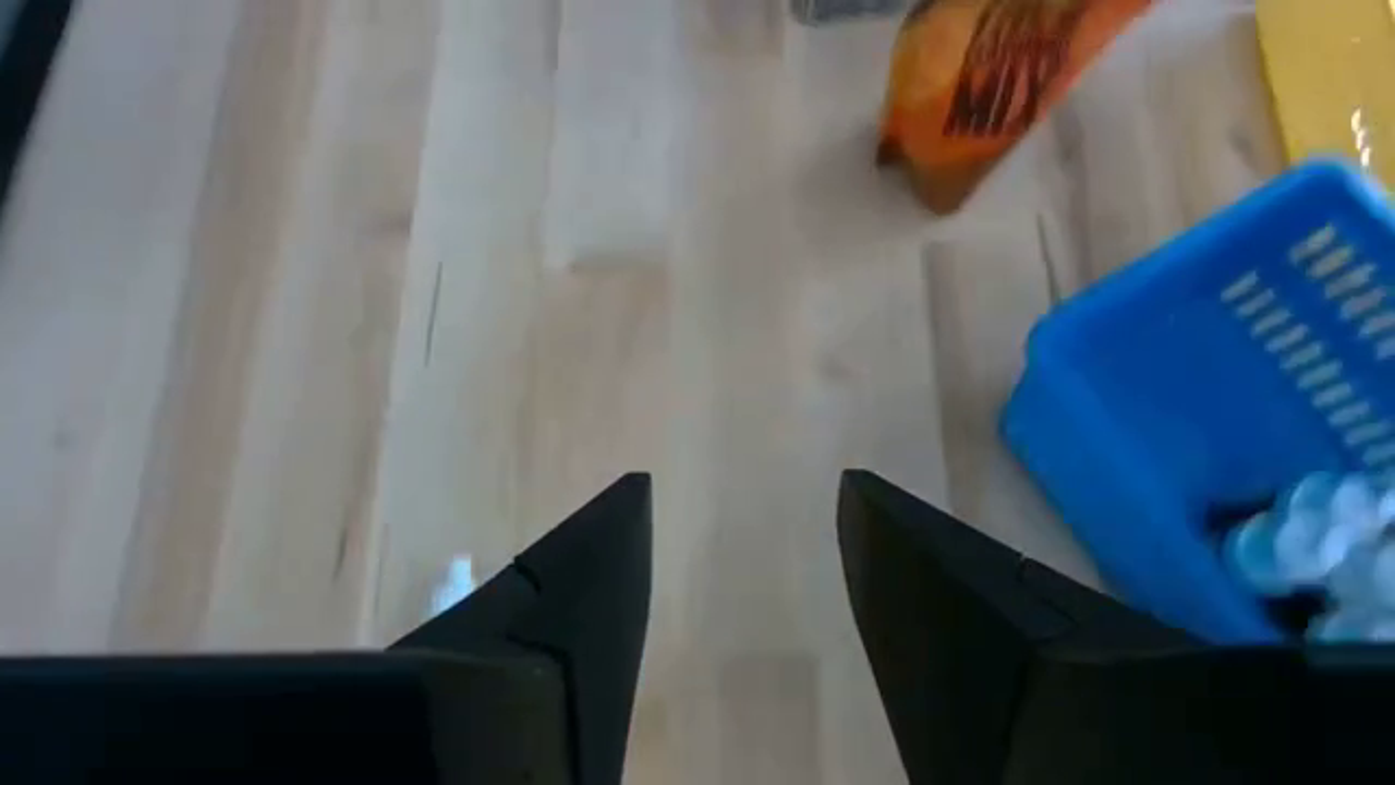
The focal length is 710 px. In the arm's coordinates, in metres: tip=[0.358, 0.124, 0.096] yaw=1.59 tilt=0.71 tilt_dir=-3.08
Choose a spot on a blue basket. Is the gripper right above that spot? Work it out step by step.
Blue basket: pixel (1204, 391)
Going straight down, the gripper lands at: (741, 579)
Offset right in the image ≈ 0.153 m
Offset up in the image ≈ 0.059 m
Image right, in the arm's axes = (cos(yaw), sin(yaw)) = (cos(1.59), sin(1.59)) = (-0.019, 1.000)
Image up, in the arm's axes = (-sin(yaw), cos(yaw)) = (-1.000, -0.019)
Move = offset right * image right + offset up * image up = 0.153 * (-0.019, 1.000) + 0.059 * (-1.000, -0.019) = (-0.062, 0.152) m
New position = tip + move = (0.358, 0.124) + (-0.062, 0.152) = (0.296, 0.276) m
Distance to move = sqrt((-0.062)^2 + 0.152^2) = 0.164 m
Lined up (within 0.02 m)? 0.164 >= 0.02, so no
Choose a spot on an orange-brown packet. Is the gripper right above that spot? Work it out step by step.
Orange-brown packet: pixel (990, 57)
Going straight down, the gripper lands at: (741, 579)
Offset right in the image ≈ 0.072 m
Offset up in the image ≈ 0.137 m
Image right, in the arm's axes = (cos(yaw), sin(yaw)) = (cos(1.59), sin(1.59)) = (-0.019, 1.000)
Image up, in the arm's axes = (-sin(yaw), cos(yaw)) = (-1.000, -0.019)
Move = offset right * image right + offset up * image up = 0.072 * (-0.019, 1.000) + 0.137 * (-1.000, -0.019) = (-0.138, 0.069) m
New position = tip + move = (0.358, 0.124) + (-0.138, 0.069) = (0.220, 0.193) m
Distance to move = sqrt((-0.138)^2 + 0.069^2) = 0.154 m
Lined up (within 0.02 m)? 0.154 >= 0.02, so no
